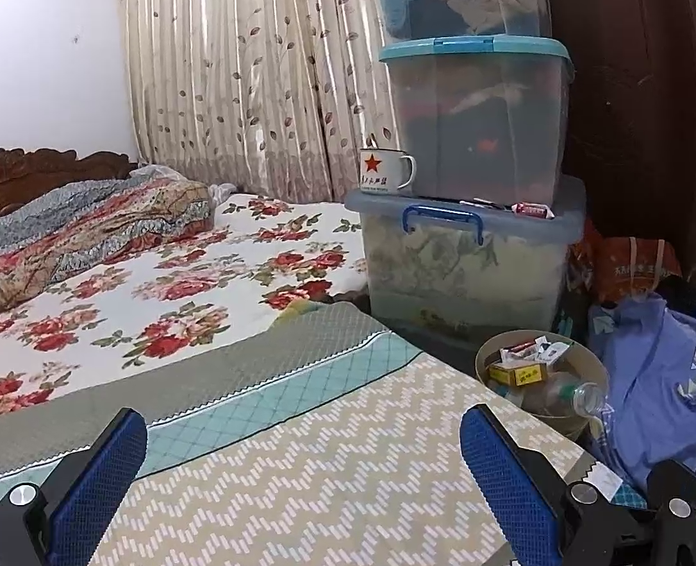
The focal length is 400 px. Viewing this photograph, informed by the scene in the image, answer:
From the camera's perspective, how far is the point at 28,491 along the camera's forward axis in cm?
5.5

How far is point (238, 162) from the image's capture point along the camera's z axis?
1.814 metres

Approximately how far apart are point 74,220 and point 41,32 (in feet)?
4.305

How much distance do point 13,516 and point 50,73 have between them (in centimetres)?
266.9

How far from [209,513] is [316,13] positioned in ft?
5.239

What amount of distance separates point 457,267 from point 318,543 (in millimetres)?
537

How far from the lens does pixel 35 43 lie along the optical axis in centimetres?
145.2

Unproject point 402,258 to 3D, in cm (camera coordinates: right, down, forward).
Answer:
(10.7, -4.8, 77.4)

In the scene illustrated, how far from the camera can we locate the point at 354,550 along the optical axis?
28.1 centimetres

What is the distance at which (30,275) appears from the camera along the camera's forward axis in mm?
1087

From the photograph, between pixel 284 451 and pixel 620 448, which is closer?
pixel 284 451

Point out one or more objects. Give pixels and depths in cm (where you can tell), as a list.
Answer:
- white floral sheet (161, 298): 99.1 cm
- dark brown wooden door (630, 67)
- carved dark wooden headboard (14, 183): 156.0 cm

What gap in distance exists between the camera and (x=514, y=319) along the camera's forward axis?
688mm

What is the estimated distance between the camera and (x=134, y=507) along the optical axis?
30.7 centimetres

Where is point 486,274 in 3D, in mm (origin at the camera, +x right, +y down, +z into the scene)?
(251, -16, 679)

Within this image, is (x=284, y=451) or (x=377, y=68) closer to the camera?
(x=284, y=451)

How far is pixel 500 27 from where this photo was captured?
1.990 ft

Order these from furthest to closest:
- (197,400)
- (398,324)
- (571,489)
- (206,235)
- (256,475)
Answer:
(206,235) → (398,324) → (197,400) → (256,475) → (571,489)
